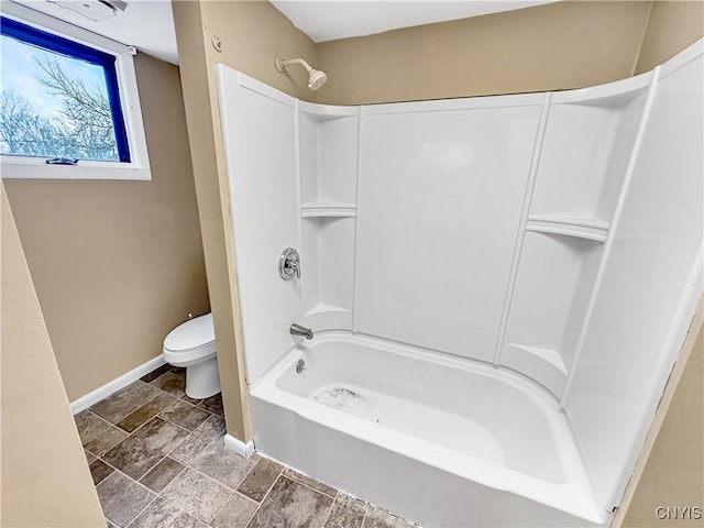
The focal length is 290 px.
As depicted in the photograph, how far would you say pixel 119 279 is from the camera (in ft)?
6.09

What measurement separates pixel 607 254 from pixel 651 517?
0.86 m

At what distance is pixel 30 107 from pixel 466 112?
220 centimetres

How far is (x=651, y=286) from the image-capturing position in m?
0.87

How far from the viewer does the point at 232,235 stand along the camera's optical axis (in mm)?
1239

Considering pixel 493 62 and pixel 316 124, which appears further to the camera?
pixel 316 124

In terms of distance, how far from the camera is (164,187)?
6.67 ft

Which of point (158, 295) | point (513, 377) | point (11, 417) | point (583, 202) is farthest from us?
point (158, 295)

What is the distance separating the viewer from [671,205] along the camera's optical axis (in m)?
0.83

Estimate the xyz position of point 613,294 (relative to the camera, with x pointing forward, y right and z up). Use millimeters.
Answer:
(1086, 982, -114)

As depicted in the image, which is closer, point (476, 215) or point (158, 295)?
point (476, 215)

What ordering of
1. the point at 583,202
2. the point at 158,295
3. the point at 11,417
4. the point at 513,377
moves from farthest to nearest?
1. the point at 158,295
2. the point at 513,377
3. the point at 583,202
4. the point at 11,417

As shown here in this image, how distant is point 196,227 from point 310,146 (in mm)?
1211

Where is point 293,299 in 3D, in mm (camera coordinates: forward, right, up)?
(1755, -357, -217)

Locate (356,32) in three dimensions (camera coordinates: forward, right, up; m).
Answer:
(1.58, 0.03, 1.27)

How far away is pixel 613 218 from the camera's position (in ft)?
3.81

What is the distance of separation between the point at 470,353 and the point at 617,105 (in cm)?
138

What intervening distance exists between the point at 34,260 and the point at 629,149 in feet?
9.11

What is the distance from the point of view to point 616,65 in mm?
1269

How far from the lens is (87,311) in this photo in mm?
1724

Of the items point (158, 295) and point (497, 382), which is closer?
point (497, 382)

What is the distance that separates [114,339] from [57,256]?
62cm

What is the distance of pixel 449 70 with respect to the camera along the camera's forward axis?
150 cm
